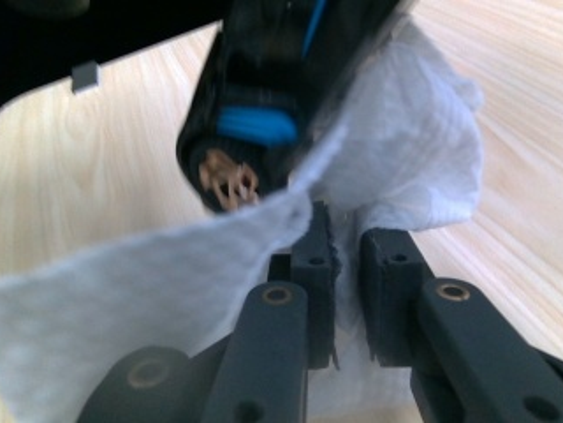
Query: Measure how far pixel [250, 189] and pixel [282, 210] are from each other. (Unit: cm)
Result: 1 cm
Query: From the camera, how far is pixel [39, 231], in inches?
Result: 8 in
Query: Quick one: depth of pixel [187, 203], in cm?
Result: 19 cm
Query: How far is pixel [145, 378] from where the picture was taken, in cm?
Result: 6 cm
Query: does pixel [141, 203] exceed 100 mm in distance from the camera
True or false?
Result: True
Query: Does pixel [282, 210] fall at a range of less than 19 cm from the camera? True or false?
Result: True
